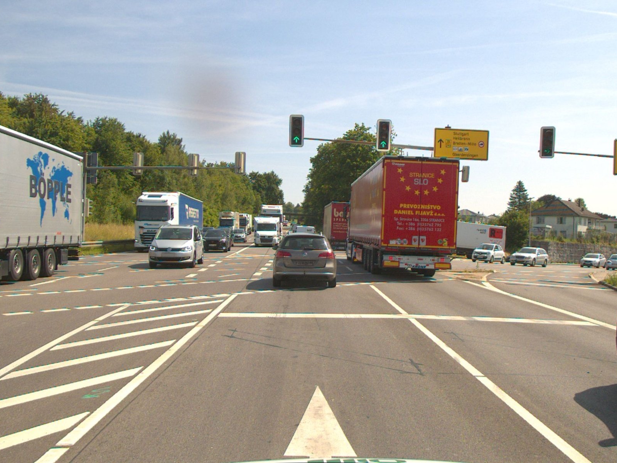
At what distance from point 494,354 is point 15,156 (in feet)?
46.2

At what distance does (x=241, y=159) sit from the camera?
3817cm

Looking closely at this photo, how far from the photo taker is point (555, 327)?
10.6 meters

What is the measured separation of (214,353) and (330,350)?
1.48 m

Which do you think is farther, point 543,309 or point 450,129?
point 450,129

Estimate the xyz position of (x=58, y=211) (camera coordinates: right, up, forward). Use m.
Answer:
(-8.17, 0.63, 20.59)

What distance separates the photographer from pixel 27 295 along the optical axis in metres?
14.7

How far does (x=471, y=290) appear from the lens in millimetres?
17419

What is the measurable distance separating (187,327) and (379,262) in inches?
531

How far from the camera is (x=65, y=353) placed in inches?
313

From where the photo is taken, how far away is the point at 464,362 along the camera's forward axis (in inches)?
290

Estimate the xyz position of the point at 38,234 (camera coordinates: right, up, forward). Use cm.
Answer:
(-805, -8, 1879)

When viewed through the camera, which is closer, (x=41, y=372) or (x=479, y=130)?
(x=41, y=372)

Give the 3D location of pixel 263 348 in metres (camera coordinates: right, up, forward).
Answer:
(-0.59, -1.46, 8.20)

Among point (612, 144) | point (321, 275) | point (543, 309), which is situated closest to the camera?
point (543, 309)

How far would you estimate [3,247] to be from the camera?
54.0 feet

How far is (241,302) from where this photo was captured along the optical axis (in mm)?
13418

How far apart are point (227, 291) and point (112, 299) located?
9.66ft

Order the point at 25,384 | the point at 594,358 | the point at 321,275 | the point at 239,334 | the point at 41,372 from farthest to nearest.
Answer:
the point at 321,275 → the point at 239,334 → the point at 594,358 → the point at 41,372 → the point at 25,384

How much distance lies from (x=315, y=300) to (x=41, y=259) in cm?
1015

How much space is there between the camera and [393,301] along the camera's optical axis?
542 inches

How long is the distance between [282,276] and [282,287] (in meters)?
0.88
